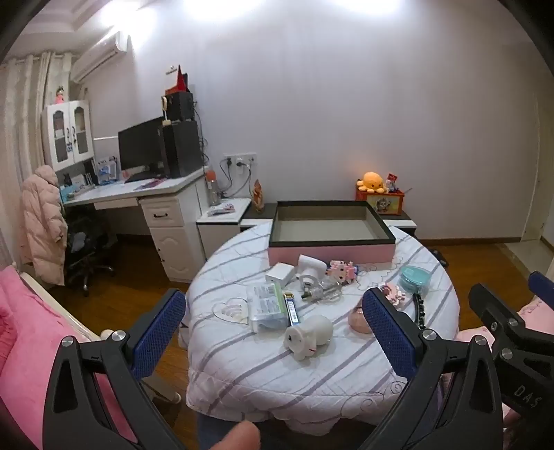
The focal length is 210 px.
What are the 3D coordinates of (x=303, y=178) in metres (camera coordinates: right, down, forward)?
(0.237, -0.370, 1.540)

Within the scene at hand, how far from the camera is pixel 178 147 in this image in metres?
1.211

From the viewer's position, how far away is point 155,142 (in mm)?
1358

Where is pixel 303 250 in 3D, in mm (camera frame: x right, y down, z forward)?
(66, 45, 438)

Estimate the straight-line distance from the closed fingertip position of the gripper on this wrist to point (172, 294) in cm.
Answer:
6.1

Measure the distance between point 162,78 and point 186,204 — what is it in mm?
1154

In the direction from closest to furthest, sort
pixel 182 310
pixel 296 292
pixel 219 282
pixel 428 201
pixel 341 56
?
pixel 182 310
pixel 296 292
pixel 219 282
pixel 341 56
pixel 428 201

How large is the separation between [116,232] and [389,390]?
2.780 metres

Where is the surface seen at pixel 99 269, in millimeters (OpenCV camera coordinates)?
(-1722, 410, 1593)

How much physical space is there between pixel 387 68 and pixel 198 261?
6.491ft

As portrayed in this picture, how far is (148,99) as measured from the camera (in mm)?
1361

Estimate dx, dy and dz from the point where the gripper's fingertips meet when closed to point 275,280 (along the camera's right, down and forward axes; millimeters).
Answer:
(7, 66, 269)

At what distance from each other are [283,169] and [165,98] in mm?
989

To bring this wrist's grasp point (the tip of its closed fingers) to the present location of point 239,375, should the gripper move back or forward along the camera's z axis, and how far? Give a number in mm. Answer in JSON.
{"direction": "forward", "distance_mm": 112}

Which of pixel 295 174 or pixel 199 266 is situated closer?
pixel 199 266

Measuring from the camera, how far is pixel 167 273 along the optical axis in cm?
144.5

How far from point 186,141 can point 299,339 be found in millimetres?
1403

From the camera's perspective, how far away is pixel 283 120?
1.369 m

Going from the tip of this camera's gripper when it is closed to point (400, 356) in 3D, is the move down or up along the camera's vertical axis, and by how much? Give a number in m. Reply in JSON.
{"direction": "down", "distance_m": 0.016}

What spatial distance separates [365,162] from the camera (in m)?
1.420

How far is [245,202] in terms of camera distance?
1.573 metres

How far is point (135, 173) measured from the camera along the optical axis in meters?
1.591

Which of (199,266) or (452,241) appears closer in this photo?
(199,266)

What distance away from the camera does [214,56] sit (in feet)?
3.844

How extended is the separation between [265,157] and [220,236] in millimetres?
655

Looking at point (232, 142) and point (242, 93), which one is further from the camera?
point (232, 142)

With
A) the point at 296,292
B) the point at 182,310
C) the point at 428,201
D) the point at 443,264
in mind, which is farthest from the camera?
the point at 428,201
